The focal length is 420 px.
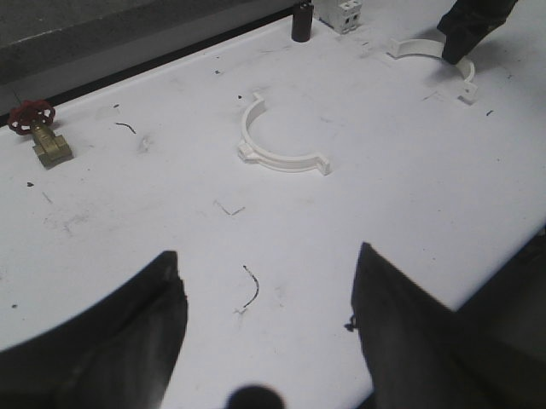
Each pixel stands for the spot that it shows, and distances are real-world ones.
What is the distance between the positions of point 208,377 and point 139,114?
33.7cm

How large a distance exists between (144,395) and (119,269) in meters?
0.334

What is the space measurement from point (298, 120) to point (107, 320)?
1.568 ft

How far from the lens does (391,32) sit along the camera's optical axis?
0.677 m

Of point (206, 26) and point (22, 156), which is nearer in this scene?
point (22, 156)

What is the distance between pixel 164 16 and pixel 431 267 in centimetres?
44.8

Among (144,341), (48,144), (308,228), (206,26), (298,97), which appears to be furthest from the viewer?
(206,26)

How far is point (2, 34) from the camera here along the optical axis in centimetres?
47.1

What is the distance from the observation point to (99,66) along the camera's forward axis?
0.556 m

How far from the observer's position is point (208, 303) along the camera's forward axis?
0.377 metres

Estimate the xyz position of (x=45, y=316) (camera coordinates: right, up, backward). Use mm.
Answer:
(-198, -114, -366)

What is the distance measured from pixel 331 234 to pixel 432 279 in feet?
0.340

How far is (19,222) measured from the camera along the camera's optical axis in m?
0.427

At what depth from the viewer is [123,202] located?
0.447 metres

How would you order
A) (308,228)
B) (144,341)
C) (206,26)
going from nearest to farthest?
(144,341) < (308,228) < (206,26)

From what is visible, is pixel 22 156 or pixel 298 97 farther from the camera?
pixel 298 97

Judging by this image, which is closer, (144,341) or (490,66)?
(144,341)

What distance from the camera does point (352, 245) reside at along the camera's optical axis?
420 millimetres

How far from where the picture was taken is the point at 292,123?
1.753 feet

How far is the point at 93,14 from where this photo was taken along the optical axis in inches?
19.84

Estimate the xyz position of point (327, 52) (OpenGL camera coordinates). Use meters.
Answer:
(0.081, 0.203, -0.638)

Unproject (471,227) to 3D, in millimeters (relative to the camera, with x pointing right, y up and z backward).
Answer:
(206, -43, -438)
